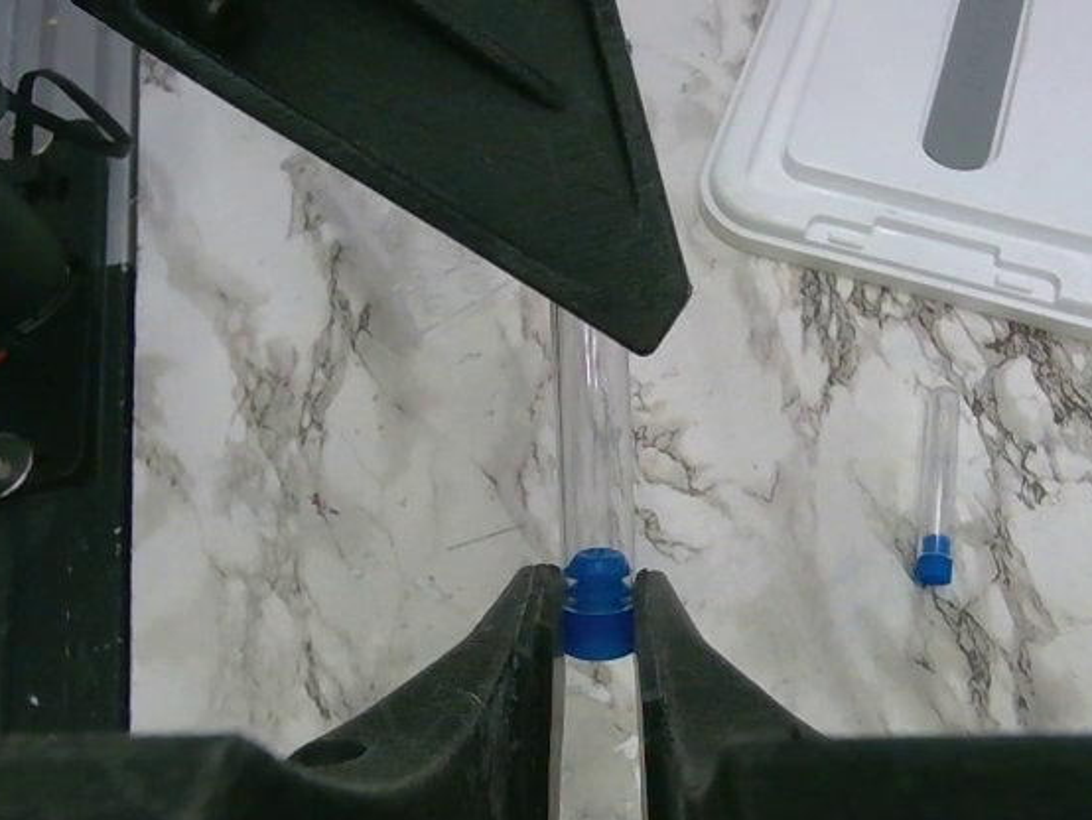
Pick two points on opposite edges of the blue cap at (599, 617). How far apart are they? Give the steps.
True span: about 1.8 cm
Endpoints: (599, 548), (599, 659)
Apparent span = 659 - 548 = 111 px
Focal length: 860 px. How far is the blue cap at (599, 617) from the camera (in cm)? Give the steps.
Depth = focal length * true span / apparent span = 860 * 1.8 / 111 = 13.9 cm
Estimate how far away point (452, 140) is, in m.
0.117
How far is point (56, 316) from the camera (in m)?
0.371
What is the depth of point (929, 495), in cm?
33.7
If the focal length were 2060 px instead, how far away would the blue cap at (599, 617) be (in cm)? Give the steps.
Depth = focal length * true span / apparent span = 2060 * 1.8 / 111 = 33.4 cm
